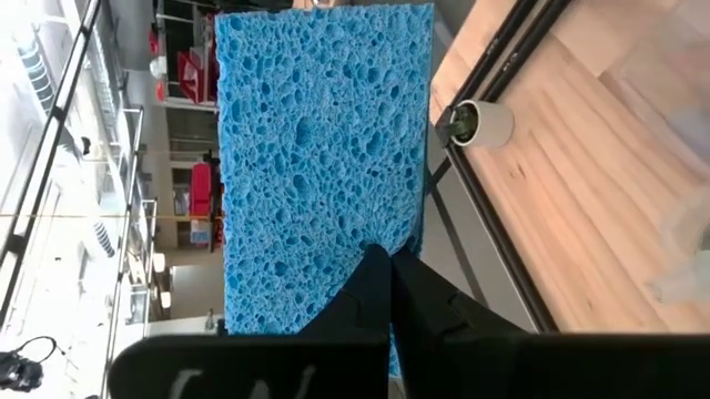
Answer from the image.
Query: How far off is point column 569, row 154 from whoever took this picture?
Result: 0.50 m.
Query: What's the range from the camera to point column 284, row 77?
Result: 0.10 m.
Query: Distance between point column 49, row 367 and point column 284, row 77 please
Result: 5.07 m.
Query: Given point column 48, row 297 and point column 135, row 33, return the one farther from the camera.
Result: Point column 135, row 33.
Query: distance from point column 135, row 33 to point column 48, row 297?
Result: 3.26 m.
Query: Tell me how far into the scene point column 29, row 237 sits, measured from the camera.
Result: 3.39 m.
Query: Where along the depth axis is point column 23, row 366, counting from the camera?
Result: 3.19 m.
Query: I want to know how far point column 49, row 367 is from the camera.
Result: 3.67 m.
